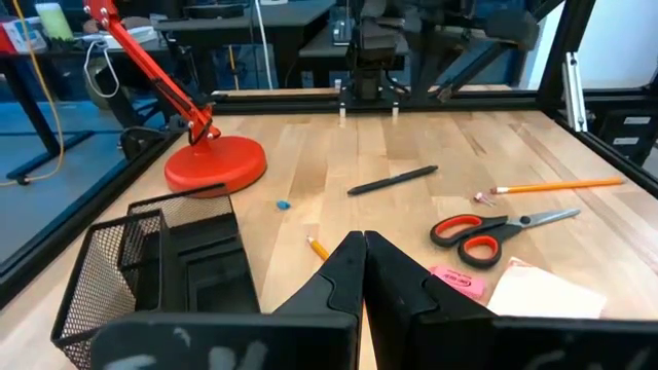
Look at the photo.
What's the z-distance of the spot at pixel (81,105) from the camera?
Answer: ~3265 millimeters.
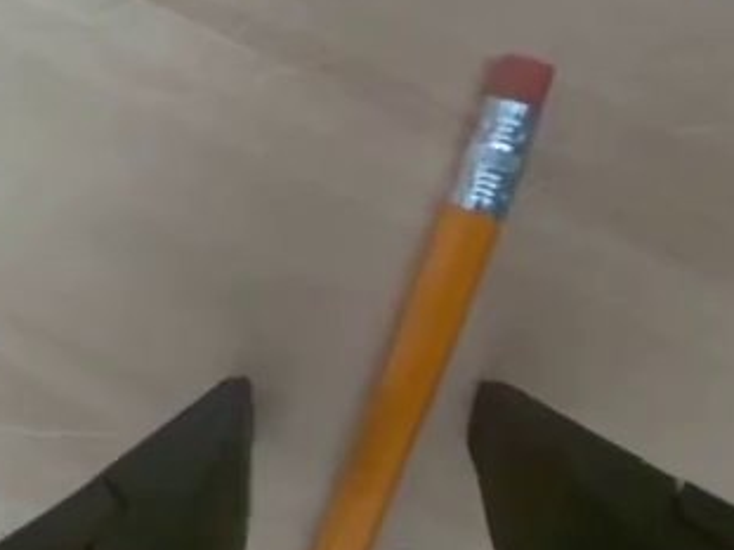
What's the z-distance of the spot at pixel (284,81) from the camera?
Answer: ~87 millimeters.
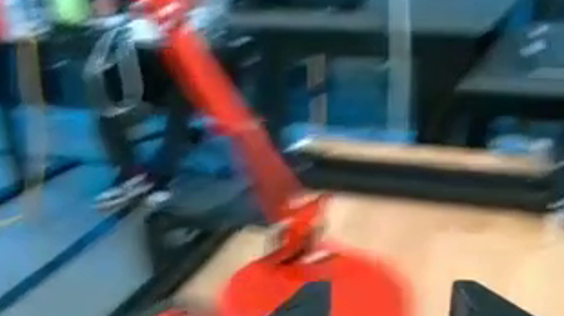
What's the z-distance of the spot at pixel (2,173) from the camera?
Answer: ~3188 millimeters.
